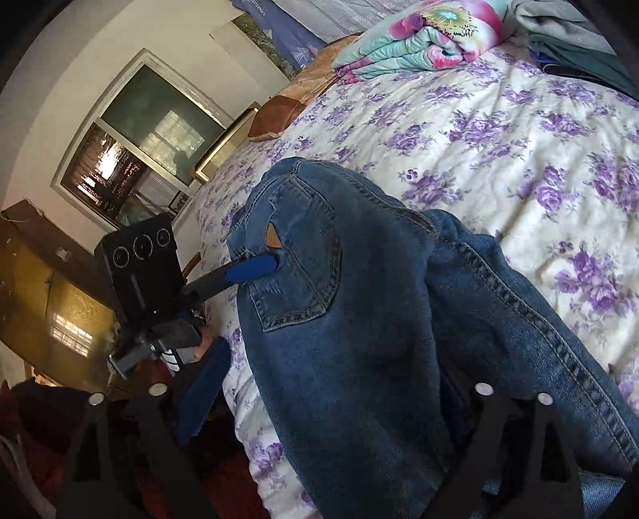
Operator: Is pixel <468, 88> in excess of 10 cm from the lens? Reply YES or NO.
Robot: YES
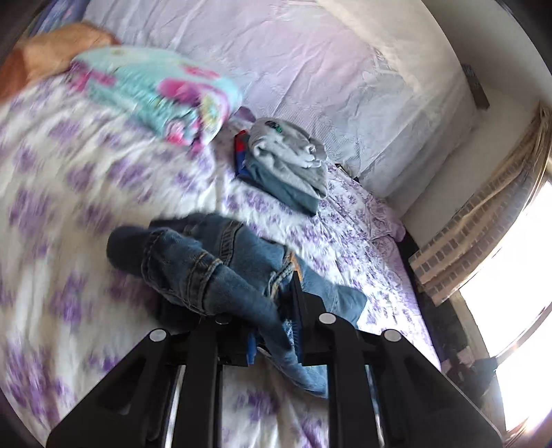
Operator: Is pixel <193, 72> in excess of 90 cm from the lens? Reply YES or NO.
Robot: NO
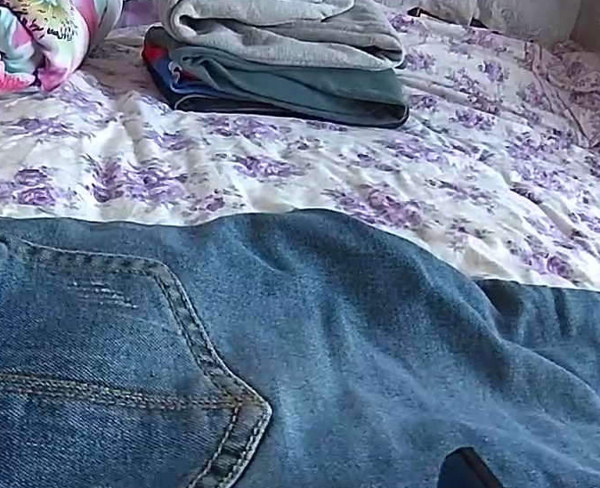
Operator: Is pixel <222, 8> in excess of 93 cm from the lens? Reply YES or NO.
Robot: NO
